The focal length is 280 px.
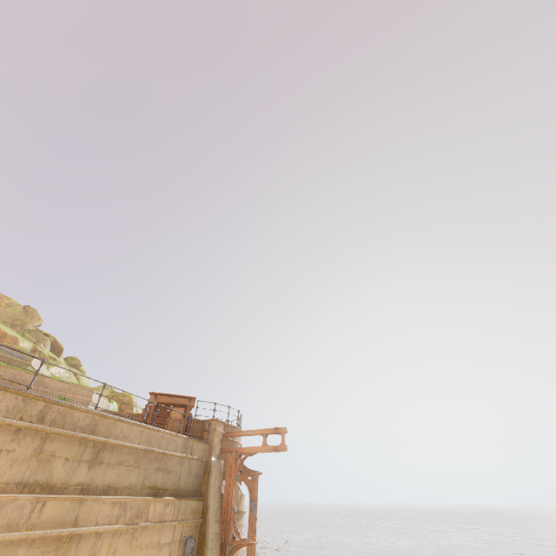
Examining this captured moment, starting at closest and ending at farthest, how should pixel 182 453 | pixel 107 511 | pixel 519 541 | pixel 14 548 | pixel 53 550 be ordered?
pixel 14 548, pixel 53 550, pixel 107 511, pixel 182 453, pixel 519 541

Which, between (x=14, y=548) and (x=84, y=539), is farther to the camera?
(x=84, y=539)

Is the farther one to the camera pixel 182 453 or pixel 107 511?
pixel 182 453

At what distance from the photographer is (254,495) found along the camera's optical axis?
48.5 ft

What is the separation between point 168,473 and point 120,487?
2.23 m

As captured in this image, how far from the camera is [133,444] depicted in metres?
9.67

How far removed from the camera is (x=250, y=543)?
11641 millimetres

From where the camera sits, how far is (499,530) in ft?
260

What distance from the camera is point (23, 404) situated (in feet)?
23.5

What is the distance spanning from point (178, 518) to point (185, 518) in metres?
0.44

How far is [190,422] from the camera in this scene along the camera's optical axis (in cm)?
1416

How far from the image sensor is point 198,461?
12.6m

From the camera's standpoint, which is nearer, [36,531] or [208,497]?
[36,531]

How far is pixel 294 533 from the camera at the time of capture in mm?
66938

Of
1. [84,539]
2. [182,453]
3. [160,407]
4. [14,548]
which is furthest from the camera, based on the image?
[160,407]

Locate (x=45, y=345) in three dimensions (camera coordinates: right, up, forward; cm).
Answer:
(-2040, -591, 2441)

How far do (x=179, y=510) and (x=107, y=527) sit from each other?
3442 millimetres

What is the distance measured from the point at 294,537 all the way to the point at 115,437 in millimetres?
72972

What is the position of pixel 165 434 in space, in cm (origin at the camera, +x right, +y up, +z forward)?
(-454, -633, 1122)

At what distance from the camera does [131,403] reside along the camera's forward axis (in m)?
19.1

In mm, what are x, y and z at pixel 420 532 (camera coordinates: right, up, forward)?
(37330, -66784, 73062)

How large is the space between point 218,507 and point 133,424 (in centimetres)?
615

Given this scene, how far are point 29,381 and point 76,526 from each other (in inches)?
340
